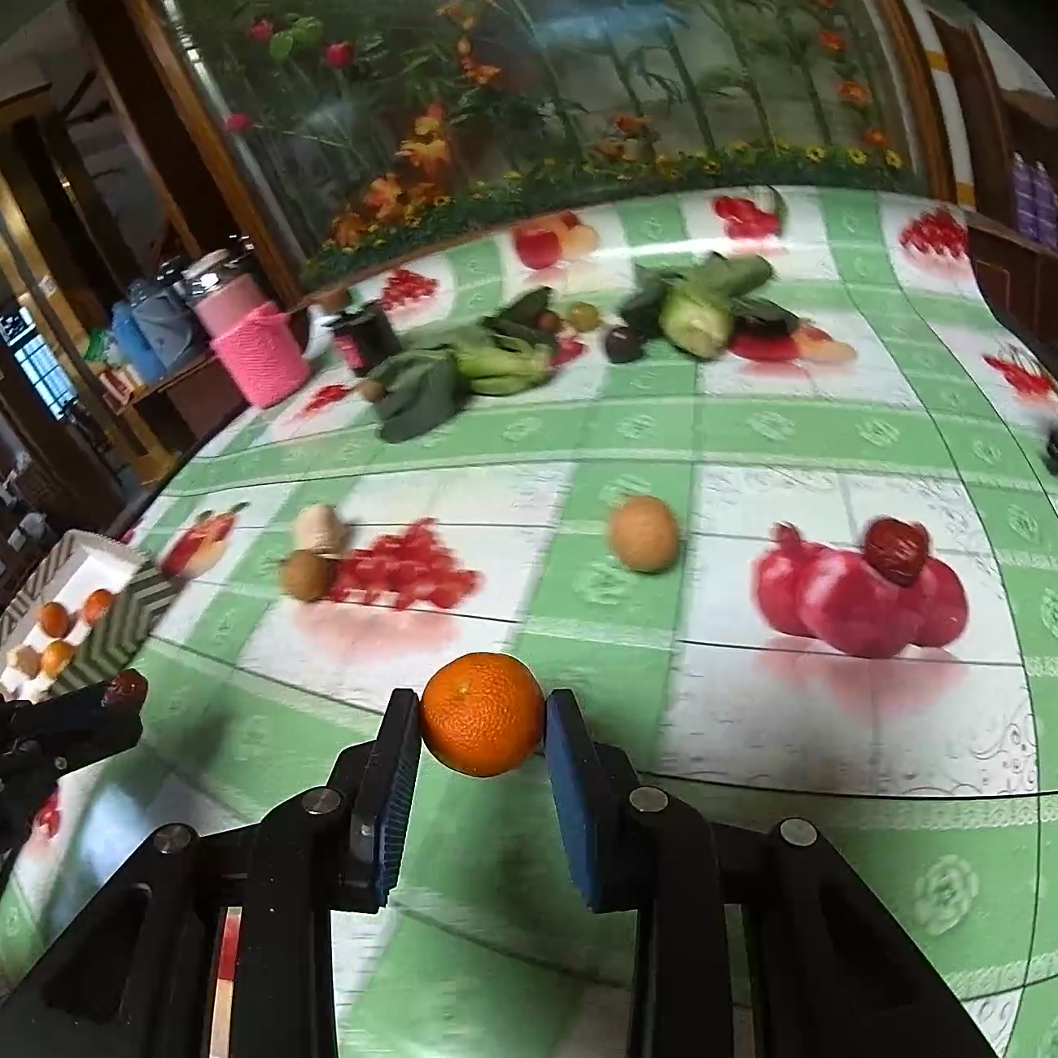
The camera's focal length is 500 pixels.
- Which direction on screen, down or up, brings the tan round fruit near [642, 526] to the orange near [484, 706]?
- down
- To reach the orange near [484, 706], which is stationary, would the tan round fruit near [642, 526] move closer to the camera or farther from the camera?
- closer
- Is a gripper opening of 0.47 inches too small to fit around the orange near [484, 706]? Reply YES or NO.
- YES
